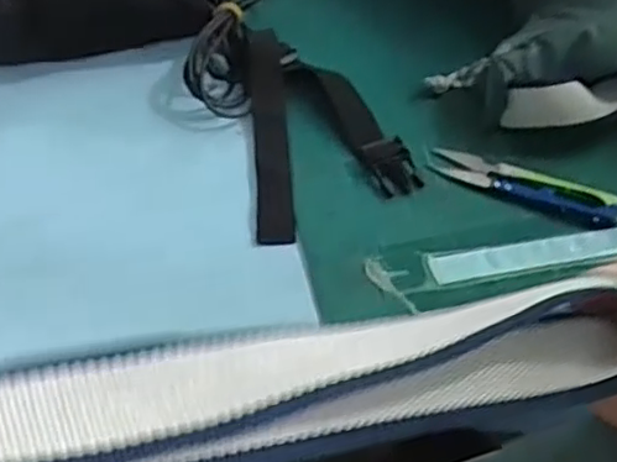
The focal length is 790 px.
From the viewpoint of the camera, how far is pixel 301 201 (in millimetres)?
495

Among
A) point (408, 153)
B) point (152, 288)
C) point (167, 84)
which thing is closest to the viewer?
point (152, 288)

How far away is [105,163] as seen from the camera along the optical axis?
52.4cm

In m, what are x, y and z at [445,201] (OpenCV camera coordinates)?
(0.086, -0.018, 0.494)

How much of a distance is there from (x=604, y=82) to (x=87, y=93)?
359 millimetres

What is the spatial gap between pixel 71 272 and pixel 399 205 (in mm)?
207

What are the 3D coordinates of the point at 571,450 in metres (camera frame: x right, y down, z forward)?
(0.119, 0.099, 0.360)

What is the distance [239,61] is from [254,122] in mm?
54

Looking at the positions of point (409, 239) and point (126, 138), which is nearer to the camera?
point (409, 239)

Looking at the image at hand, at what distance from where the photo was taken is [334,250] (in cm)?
47.2

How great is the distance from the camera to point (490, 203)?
0.495 metres

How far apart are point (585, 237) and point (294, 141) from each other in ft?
0.628

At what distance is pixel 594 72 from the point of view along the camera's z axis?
0.513 meters

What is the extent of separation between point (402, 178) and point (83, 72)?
0.257 meters

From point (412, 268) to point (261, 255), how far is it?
3.54 inches

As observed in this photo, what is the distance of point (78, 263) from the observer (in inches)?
18.88

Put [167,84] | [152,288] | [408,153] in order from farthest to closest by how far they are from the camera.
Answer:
[167,84] → [408,153] → [152,288]

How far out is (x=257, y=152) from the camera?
51.8cm

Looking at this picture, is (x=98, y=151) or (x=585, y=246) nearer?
(x=585, y=246)

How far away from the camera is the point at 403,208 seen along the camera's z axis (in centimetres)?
49.1

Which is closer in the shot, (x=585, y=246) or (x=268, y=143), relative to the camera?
(x=585, y=246)

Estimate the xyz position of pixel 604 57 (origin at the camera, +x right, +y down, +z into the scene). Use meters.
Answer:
(0.190, -0.112, 0.514)

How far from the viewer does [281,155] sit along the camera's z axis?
0.516 m
